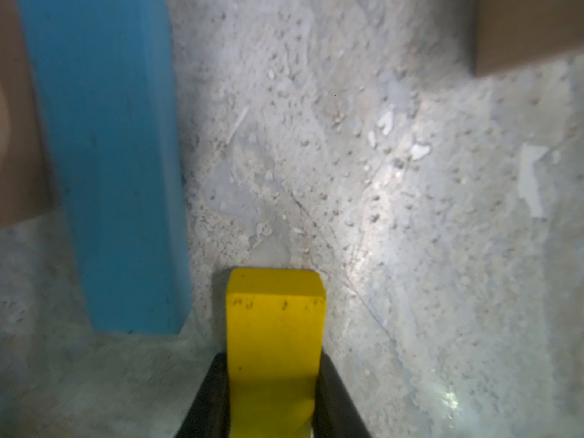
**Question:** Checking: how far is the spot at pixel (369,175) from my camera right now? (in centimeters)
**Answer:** 7.7 centimeters

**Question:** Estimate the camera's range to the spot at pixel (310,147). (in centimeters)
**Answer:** 7.4 centimeters

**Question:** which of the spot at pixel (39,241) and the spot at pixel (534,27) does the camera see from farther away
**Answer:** the spot at pixel (39,241)

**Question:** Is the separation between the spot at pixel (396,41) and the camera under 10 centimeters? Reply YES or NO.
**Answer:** YES

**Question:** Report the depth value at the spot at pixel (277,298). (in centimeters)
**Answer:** 6.9 centimeters

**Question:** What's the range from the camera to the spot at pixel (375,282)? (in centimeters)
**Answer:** 8.9 centimeters

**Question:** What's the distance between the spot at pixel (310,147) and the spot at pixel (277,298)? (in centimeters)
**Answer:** 4.2 centimeters

